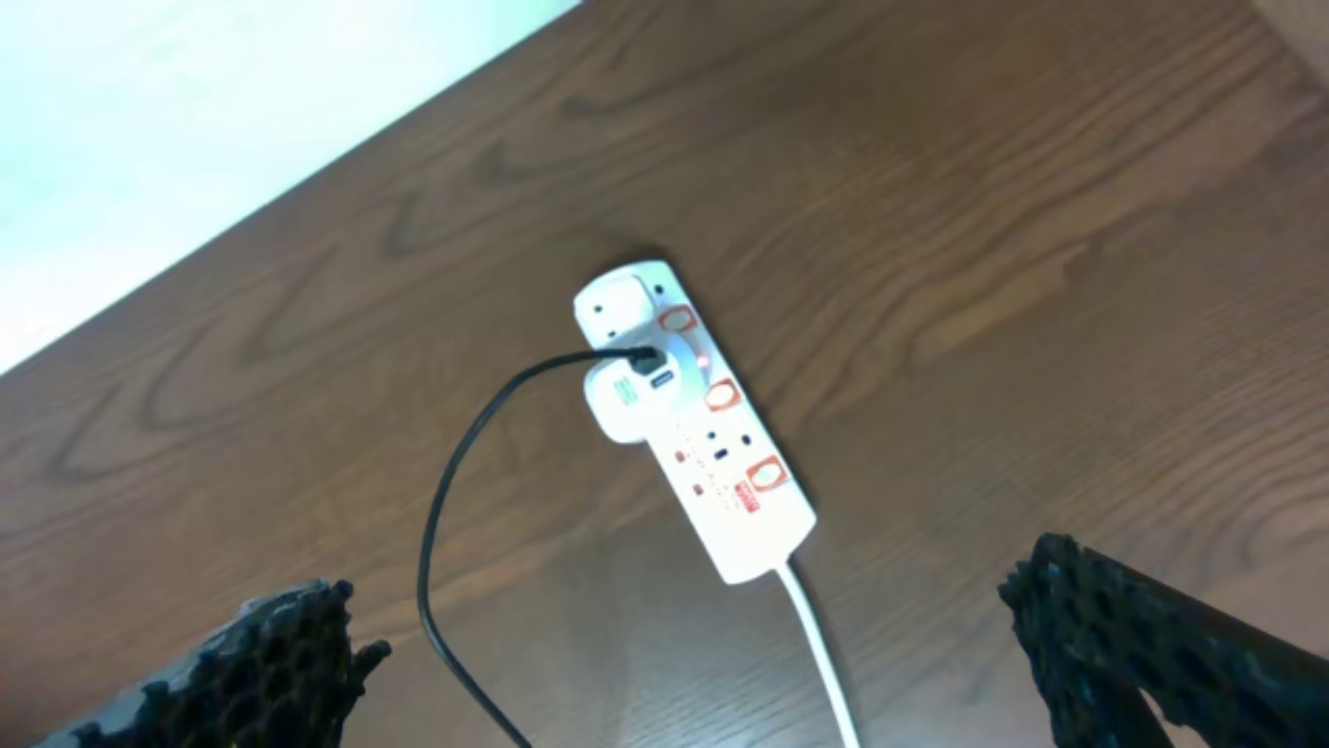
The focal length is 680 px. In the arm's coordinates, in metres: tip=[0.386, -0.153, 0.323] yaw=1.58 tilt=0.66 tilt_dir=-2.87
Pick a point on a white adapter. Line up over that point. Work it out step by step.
White adapter: pixel (671, 404)
Going straight down, the gripper lands at: (764, 538)
Error right in the picture ≈ -0.049 m
Error up in the picture ≈ 0.075 m
Picture right, in the arm's axes = (cos(yaw), sin(yaw)) = (cos(1.58), sin(1.58)) = (-0.009, 1.000)
Picture up, in the arm's axes = (-sin(yaw), cos(yaw)) = (-1.000, -0.009)
Move = error right × picture right + error up × picture up = -0.049 × (-0.009, 1.000) + 0.075 × (-1.000, -0.009) = (-0.075, -0.050) m
Target = tip + move = (0.386, -0.153) + (-0.075, -0.050) = (0.311, -0.203) m
Length of the move = √((-0.075)² + (-0.050)²) = 0.090 m
Lined up before the move (within 0.02 m)? 0.090 ≥ 0.02, so no
